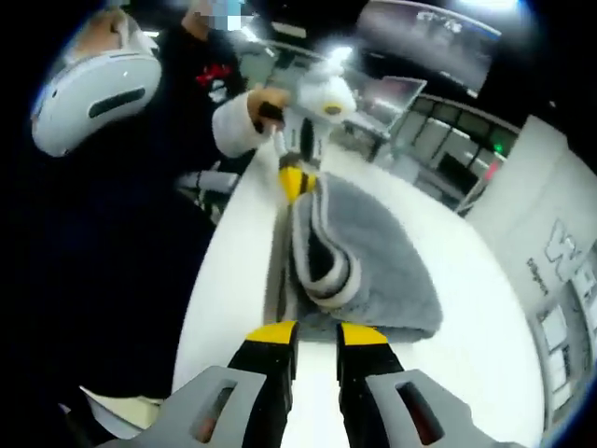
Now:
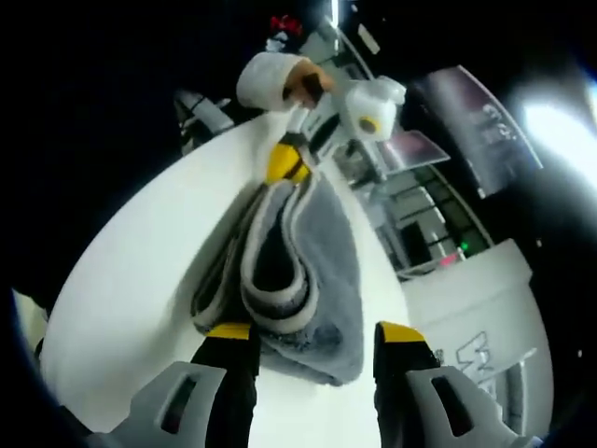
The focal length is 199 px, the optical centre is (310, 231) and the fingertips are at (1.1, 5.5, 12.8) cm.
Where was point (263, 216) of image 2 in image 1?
[298, 230]
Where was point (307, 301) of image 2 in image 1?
[350, 274]
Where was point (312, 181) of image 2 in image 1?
[322, 183]
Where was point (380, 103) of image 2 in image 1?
[325, 86]
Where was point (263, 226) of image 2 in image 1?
[302, 237]
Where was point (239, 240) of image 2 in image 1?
[288, 257]
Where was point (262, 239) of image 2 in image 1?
[305, 247]
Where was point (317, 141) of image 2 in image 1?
[306, 148]
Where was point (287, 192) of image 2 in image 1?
[308, 203]
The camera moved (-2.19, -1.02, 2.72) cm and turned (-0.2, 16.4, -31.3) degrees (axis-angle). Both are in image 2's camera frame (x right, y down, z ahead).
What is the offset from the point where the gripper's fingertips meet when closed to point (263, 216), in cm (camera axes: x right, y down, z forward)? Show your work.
Same point in image 1: (298, 230)
Lens distortion: too large to triangulate
Depth ≈ 15.8 cm
Right of the camera = (x - centre x) * depth / focal length = (263 - 310) * 15.8 / 199 = -3.7 cm
Down from the camera = (y - centre y) * depth / focal length = (216 - 231) * 15.8 / 199 = -1.2 cm
From the fingertips = (right, down, depth) - fingertips = (-3.7, -1.2, 15.8) - (1.1, 5.5, 12.8) = (-4.8, -6.7, 3.0) cm
Between the fingers? no
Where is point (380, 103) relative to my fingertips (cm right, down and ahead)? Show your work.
Same point in image 1: (325, 86)
Lens distortion: too large to triangulate
Depth ≈ 18.0 cm
Right of the camera ≈ 7.9 cm
Down from the camera ≈ -14.6 cm
From the fingertips = (right, down, depth) - fingertips = (7.9, -14.6, 18.0) - (1.1, 5.5, 12.8) = (6.8, -20.1, 5.2) cm
Between the fingers? no
